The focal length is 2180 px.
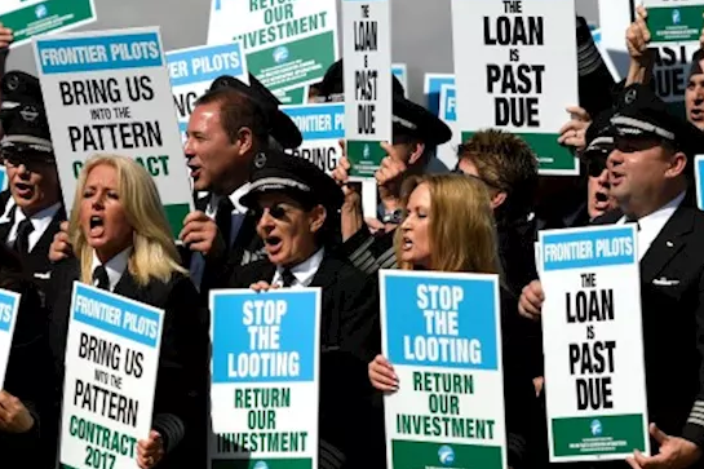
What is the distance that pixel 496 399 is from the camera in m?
8.21

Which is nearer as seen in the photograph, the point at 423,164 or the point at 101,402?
the point at 101,402

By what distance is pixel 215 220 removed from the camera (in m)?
9.65

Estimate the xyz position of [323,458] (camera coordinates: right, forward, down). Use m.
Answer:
(-0.11, 8.45, 0.87)

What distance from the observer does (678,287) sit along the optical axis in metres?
8.24

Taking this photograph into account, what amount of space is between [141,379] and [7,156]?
2.22 metres

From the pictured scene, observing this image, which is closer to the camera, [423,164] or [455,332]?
[455,332]

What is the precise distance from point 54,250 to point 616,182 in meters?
2.52

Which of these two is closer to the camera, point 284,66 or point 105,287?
point 105,287

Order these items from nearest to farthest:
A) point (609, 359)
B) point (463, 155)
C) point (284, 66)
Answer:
point (609, 359)
point (463, 155)
point (284, 66)

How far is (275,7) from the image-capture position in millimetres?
12787

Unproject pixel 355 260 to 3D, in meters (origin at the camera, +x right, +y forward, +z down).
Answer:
(0.02, 9.15, 0.11)

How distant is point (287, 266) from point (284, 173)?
39cm

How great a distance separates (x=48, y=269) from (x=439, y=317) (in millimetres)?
2041

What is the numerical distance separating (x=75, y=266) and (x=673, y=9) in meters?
4.14

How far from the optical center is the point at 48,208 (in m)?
9.98

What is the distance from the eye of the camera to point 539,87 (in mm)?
10839

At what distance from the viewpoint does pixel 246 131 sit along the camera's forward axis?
32.2 ft

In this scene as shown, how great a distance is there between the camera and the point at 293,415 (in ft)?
27.1

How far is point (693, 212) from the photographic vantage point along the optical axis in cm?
842

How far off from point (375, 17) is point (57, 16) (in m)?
1.77

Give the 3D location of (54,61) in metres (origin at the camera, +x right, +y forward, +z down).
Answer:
(-1.32, 9.68, -0.77)

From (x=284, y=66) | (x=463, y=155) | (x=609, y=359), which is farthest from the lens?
(x=284, y=66)
